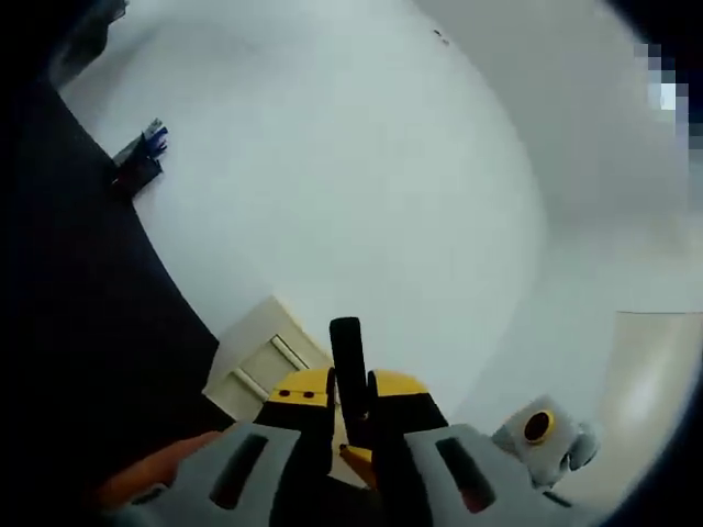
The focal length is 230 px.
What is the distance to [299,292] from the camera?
0.46 meters

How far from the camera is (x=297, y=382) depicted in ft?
0.30

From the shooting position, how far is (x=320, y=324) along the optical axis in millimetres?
472

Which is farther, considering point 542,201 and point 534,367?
point 542,201

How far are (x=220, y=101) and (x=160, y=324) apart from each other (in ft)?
1.57

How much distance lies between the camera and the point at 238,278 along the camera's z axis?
0.40 meters

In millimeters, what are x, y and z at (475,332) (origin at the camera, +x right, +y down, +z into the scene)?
(411, 237, 705)

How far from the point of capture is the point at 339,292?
1.616ft

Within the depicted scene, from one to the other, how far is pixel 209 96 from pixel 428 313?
31.29 inches

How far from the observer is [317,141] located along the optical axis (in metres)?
0.47

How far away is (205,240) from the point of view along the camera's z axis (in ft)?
1.23

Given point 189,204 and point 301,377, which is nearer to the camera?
point 301,377

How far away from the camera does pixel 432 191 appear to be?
0.62 metres

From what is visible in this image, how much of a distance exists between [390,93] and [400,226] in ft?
1.41

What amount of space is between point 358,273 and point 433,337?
0.988ft

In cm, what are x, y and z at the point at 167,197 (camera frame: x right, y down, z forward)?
(-37.4, -13.2, 33.4)

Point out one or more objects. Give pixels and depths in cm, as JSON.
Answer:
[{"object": "white wall", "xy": [363, 187], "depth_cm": 52.1}]

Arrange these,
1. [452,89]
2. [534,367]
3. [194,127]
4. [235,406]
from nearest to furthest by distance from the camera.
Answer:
[235,406] → [194,127] → [534,367] → [452,89]
